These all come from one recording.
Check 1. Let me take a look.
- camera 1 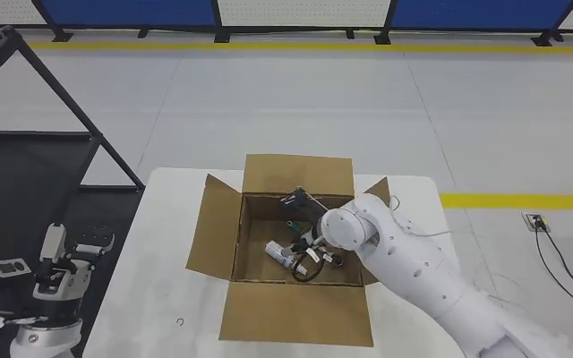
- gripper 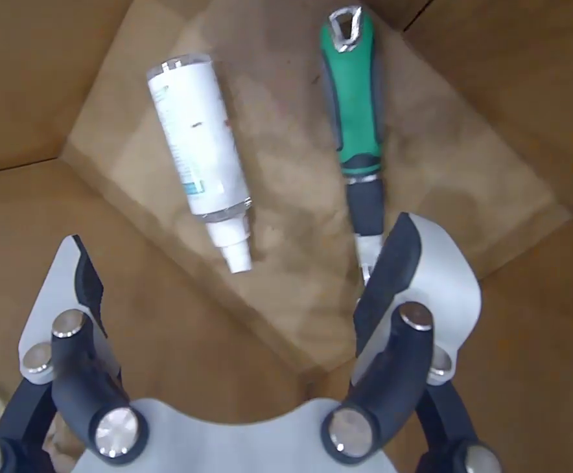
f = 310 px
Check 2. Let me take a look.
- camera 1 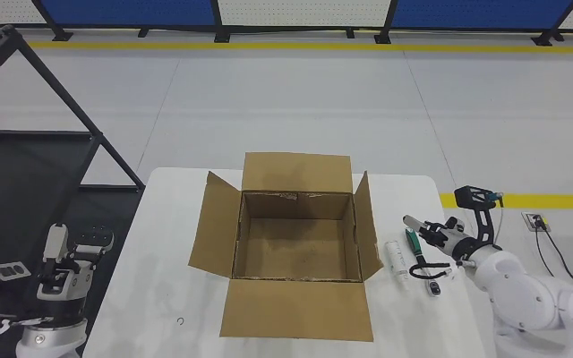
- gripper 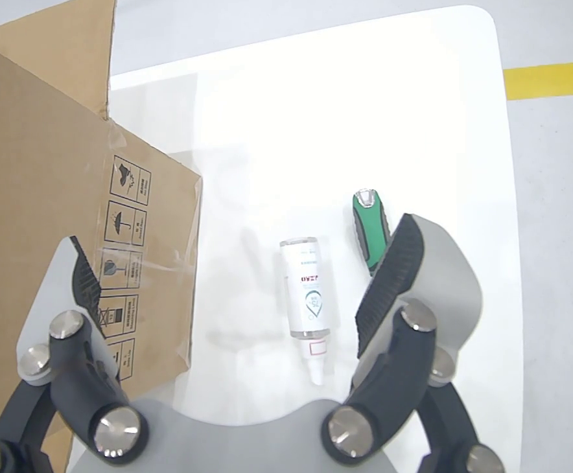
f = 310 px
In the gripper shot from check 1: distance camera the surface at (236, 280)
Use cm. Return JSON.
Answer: {"value_cm": 24.9}
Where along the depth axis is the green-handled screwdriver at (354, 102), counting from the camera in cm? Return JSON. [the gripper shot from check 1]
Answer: {"value_cm": 16.3}
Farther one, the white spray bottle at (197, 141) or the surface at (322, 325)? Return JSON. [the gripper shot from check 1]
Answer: {"value": "surface at (322, 325)"}
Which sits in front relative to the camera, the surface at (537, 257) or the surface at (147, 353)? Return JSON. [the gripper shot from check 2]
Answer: {"value": "surface at (147, 353)"}
